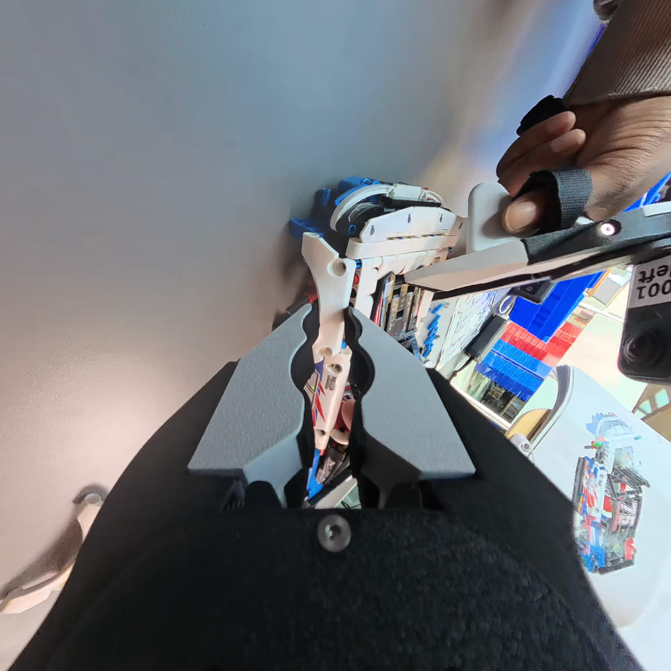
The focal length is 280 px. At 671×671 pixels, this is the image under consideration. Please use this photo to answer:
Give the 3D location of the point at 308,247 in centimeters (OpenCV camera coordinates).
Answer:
(-1.3, -4.2, 13.4)

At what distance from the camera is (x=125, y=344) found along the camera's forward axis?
125 millimetres

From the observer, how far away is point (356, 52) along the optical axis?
125 millimetres

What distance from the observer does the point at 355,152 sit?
0.15 metres

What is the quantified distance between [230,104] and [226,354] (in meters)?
0.12

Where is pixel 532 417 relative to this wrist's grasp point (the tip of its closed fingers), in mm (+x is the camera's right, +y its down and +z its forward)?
(266, 125, 227)

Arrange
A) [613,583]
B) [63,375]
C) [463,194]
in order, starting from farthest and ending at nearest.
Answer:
[613,583] → [463,194] → [63,375]

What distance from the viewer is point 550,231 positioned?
159 millimetres

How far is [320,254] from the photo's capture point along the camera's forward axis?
0.13 metres

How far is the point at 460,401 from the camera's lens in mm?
81

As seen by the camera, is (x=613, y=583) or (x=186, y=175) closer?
(x=186, y=175)

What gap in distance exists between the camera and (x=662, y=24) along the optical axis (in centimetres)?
13.9

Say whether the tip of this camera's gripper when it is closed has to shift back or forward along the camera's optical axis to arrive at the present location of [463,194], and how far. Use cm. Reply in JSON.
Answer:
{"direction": "forward", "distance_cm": 9.9}

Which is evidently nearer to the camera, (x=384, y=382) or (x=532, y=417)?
(x=384, y=382)

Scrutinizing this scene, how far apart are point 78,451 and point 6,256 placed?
0.317 feet

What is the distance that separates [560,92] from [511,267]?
0.26 metres

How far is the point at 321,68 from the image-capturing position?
11.9 cm

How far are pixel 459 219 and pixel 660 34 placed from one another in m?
0.12

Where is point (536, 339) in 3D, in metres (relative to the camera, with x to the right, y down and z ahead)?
(3.351, 0.067, 4.698)

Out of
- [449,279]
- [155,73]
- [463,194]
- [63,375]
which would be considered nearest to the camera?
[155,73]

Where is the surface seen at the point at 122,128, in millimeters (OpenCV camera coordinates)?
(-67, -66, 89)

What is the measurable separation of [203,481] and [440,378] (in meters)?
0.07

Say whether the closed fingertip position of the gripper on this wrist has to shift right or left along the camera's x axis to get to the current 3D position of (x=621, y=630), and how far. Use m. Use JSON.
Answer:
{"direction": "right", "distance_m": 0.333}

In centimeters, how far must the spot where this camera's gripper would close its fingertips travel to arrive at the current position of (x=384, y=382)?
7.3

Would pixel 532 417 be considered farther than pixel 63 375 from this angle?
Yes

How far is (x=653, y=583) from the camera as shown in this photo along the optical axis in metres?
0.33

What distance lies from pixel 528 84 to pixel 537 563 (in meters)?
0.33
